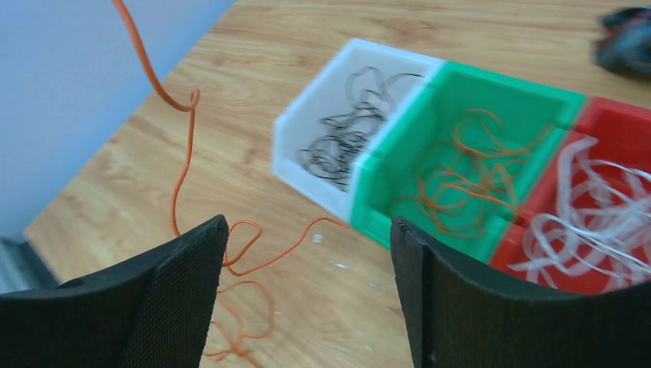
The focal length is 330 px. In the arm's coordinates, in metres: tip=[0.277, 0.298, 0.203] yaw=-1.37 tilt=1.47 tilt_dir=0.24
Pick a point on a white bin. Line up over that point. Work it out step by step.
White bin: at (322, 101)
Spot straight below the gripper: (384, 315)
Gap right in the picture ≈ -0.037 m
Gap up in the picture ≈ 0.223 m
Picture right, in the arm's axes = (cos(yaw), sin(yaw)) = (cos(-1.37), sin(-1.37)) = (0.199, -0.980)
Picture up, in the arm's axes = (-sin(yaw), cos(yaw)) = (0.980, 0.199)
Move = gap right · picture right + gap up · picture up = -0.037 · (0.199, -0.980) + 0.223 · (0.980, 0.199) = (0.211, 0.081) m
Goal = tip + move = (0.277, 0.298) + (0.211, 0.081) = (0.488, 0.379) m
Distance to move = √(0.211² + 0.081²) = 0.226 m
Lined up to begin with (within 0.02 m)? 0.226 ≥ 0.02, so no
